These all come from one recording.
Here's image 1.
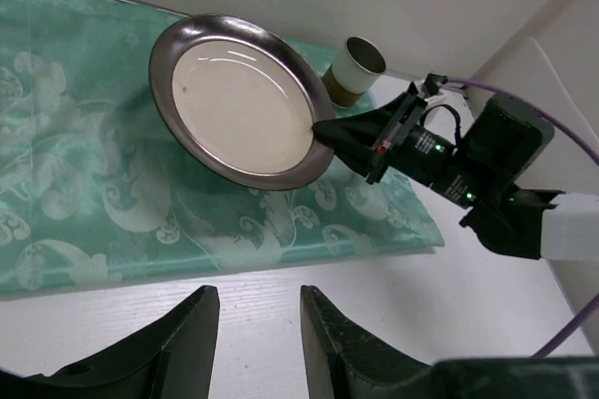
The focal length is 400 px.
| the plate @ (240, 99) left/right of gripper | Left. |
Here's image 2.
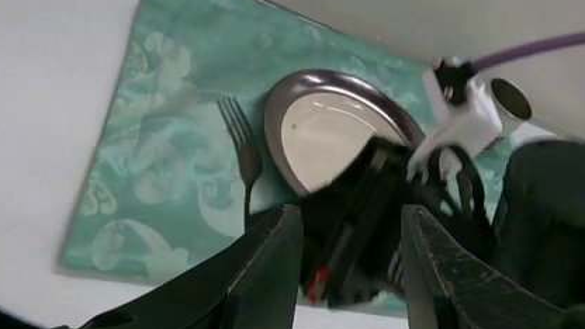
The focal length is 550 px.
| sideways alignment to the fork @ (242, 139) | Left 121 millimetres. |
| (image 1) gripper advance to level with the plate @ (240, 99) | 341 millimetres. |
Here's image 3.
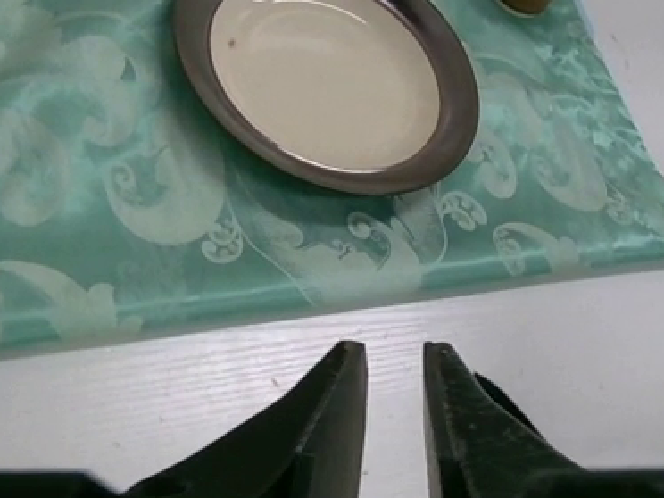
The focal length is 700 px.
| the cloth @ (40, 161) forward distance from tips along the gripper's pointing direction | 214 millimetres. |
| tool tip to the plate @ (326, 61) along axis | 357 millimetres. |
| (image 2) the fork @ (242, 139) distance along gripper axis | 279 millimetres. |
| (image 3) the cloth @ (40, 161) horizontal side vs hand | Left. |
